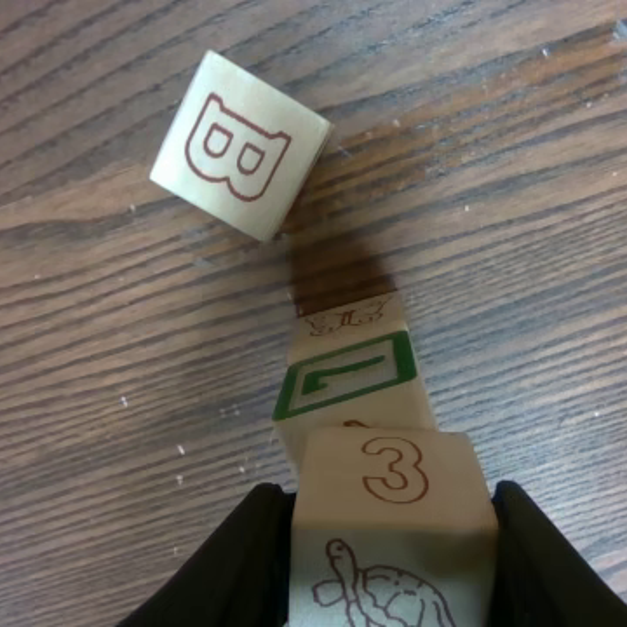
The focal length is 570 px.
Q1. To drag the turtle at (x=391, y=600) away from the cream lettered wooden cube at (x=248, y=136), should I pull it leftward in the picture?
A1. no

Q2. If this photo were mirrored left-to-right, would the cream lettered wooden cube at (x=248, y=136) appear on the left or right of the turtle?
A2. right

Q3. Would the cream lettered wooden cube at (x=248, y=136) need a longer hook than the turtle to pull it in to the camera?
A3. yes

Q4. If the robot must leave behind whichever item appears nearer the bottom of the photo, which of the cream lettered wooden cube at (x=248, y=136) or the turtle does it take?
A4. the cream lettered wooden cube

Q5. Dragging both straight at the camera, does the turtle reach it before the cream lettered wooden cube at (x=248, y=136)?
A5. yes

